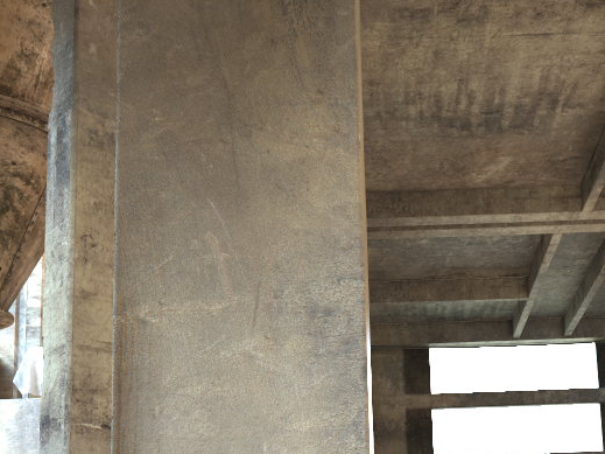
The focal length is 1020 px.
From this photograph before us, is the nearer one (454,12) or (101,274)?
(101,274)

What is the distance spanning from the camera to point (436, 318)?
28.0 meters

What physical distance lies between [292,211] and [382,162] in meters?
14.3

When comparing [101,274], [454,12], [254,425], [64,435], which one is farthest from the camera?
[454,12]

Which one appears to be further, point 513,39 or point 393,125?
point 393,125

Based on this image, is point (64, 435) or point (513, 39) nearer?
point (64, 435)

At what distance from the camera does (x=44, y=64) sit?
24.6 feet

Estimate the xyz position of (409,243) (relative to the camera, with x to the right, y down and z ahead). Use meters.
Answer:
(2.33, 0.34, 22.58)

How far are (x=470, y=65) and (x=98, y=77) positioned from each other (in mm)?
10168

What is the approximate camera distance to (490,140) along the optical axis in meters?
18.0

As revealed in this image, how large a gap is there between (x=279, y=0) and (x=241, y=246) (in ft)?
3.92

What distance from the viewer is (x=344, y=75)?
487cm

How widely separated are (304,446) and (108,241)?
2.24 meters

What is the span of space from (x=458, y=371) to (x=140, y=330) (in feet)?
175

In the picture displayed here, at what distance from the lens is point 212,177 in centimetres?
475

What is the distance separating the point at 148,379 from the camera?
4.44 meters

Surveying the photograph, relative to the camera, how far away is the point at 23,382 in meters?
12.8

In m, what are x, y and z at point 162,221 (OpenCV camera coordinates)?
(-0.61, -0.02, 4.69)

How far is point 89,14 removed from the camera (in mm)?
6442

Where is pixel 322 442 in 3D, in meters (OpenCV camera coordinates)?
(0.08, 0.90, 4.26)

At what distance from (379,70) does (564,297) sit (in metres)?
12.5

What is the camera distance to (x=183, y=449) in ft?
14.1

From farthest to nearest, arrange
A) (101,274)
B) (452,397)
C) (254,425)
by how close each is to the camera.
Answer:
(452,397) → (101,274) → (254,425)
